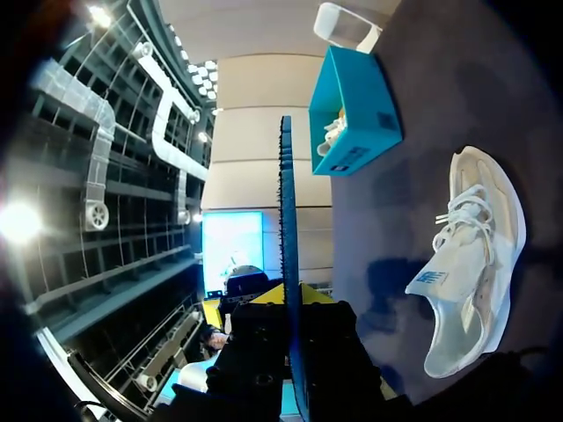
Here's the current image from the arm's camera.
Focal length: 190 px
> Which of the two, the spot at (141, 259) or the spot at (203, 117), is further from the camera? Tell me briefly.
My answer is the spot at (203, 117).
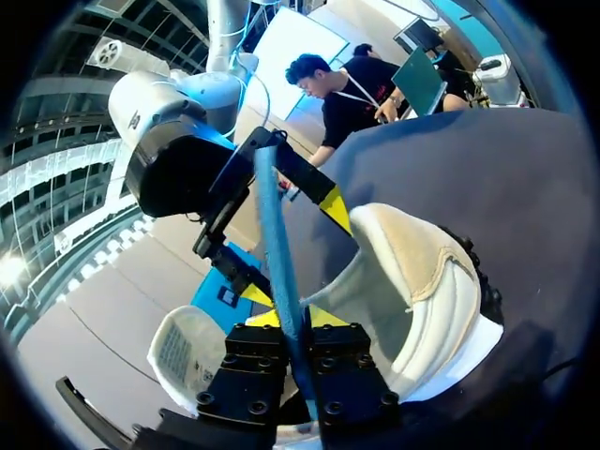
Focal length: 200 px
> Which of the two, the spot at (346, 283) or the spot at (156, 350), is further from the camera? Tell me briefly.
My answer is the spot at (346, 283).
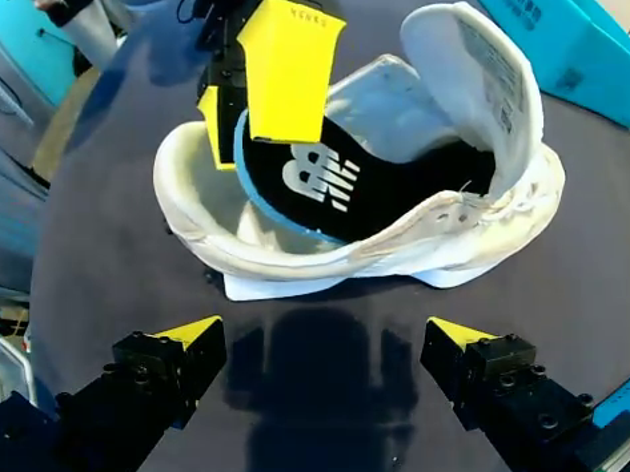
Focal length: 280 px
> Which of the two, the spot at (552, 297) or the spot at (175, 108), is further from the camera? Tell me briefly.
My answer is the spot at (175, 108).
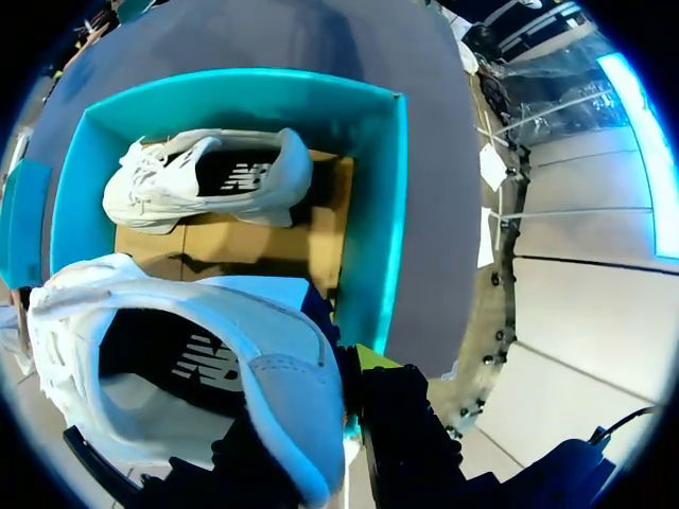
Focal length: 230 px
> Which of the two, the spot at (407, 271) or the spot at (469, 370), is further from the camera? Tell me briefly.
My answer is the spot at (469, 370).
